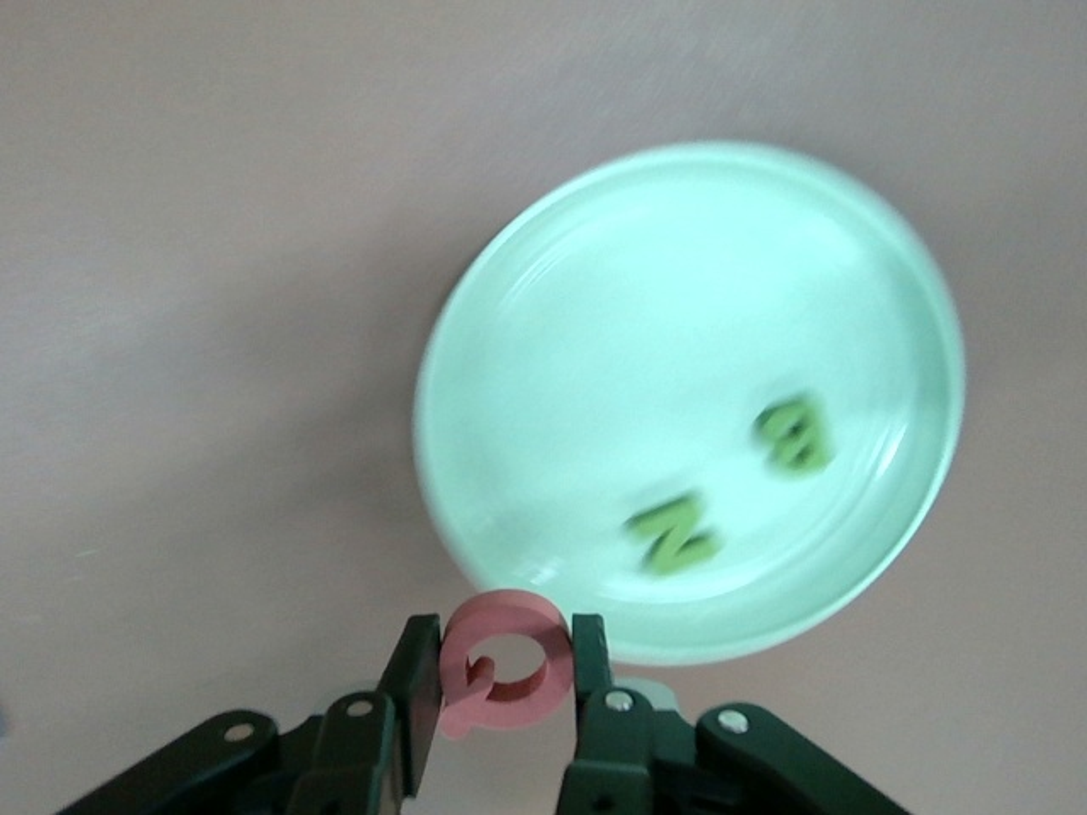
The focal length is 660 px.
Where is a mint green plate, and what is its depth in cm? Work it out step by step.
Location: (692, 287)
Endpoints: (461, 278), (922, 514)
Size in the image = sqrt((922 - 461)**2 + (514 - 278)**2) = 518 px
True size ~ 19.4 cm
Distance from the camera = focal length * true size / size in the image = 660 * 19.4 / 518 = 24.7 cm
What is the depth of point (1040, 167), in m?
0.237
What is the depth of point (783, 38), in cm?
22.4
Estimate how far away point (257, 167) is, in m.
0.236
